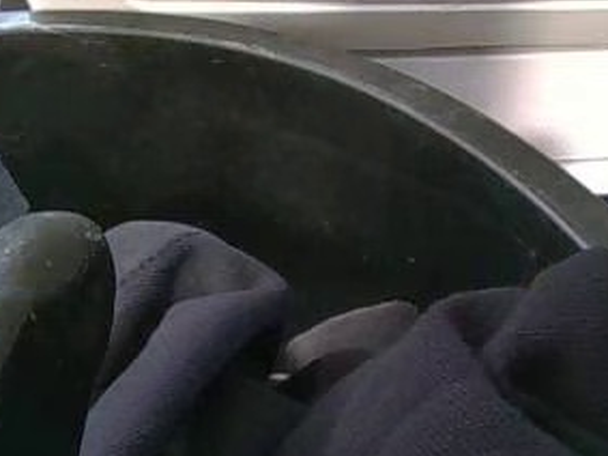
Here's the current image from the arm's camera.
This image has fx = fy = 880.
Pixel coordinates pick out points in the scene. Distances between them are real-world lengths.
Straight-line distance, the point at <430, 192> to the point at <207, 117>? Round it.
6 cm.

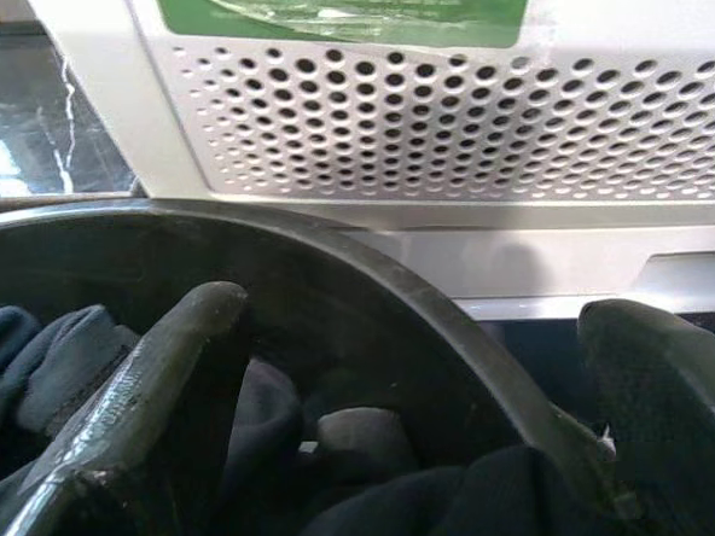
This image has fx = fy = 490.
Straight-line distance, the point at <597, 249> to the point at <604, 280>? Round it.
2 cm.

